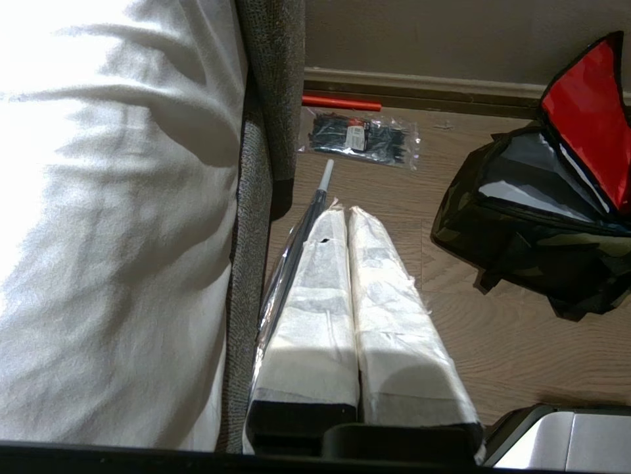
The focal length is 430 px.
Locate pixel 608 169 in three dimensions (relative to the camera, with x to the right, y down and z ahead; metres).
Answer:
(0.504, -0.116, 0.740)

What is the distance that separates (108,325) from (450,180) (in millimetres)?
735

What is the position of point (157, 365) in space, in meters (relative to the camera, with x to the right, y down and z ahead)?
(-0.083, 0.068, 0.221)

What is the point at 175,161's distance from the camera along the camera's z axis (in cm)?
23.4

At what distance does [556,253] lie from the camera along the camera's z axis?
0.630 m

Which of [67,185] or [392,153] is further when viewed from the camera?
[392,153]

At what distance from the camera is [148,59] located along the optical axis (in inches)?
8.41

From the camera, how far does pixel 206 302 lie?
305 millimetres

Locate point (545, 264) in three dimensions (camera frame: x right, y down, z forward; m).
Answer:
(0.350, 0.042, 0.653)

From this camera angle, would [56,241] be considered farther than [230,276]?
No

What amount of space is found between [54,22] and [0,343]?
0.441ft

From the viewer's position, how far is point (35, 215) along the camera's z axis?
155mm

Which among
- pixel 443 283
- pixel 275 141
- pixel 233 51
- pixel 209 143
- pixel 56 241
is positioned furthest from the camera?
pixel 443 283

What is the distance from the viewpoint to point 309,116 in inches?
33.88

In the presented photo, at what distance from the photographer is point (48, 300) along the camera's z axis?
154 millimetres

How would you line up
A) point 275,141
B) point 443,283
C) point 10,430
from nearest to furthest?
point 10,430 → point 275,141 → point 443,283

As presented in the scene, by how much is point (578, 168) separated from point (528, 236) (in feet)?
0.652

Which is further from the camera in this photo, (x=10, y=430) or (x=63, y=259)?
(x=63, y=259)

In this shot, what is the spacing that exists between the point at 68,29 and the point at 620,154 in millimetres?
863

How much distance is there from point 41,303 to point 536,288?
28.98 inches

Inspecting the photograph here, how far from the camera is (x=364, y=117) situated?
2.820 feet

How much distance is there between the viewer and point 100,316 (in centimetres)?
17.5

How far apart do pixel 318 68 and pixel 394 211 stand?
303 millimetres
